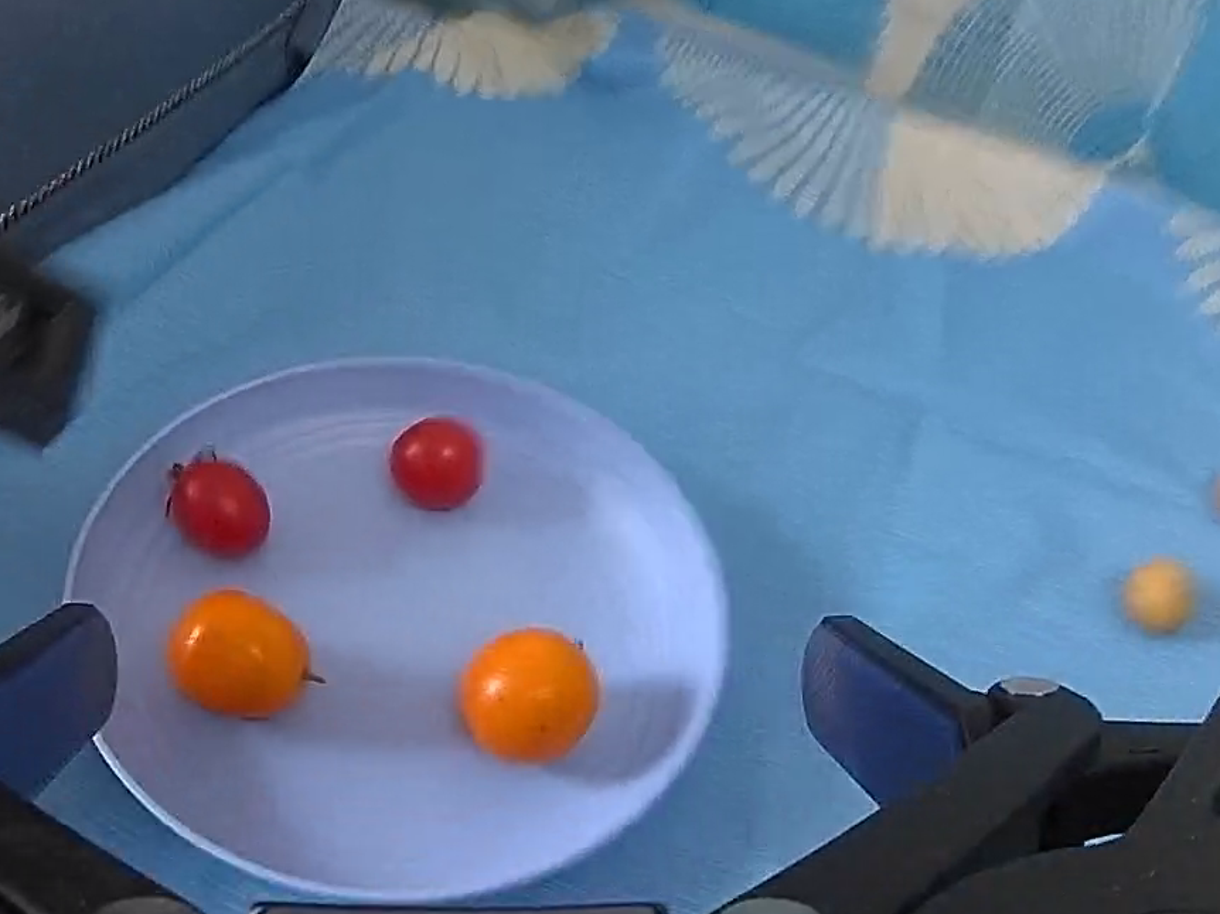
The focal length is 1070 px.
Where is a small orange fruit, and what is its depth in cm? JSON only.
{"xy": [531, 689], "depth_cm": 26.4}
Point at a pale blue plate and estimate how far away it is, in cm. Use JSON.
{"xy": [358, 797], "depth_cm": 27.6}
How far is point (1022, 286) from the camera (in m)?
0.469
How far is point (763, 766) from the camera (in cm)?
29.3
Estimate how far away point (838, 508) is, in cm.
37.2
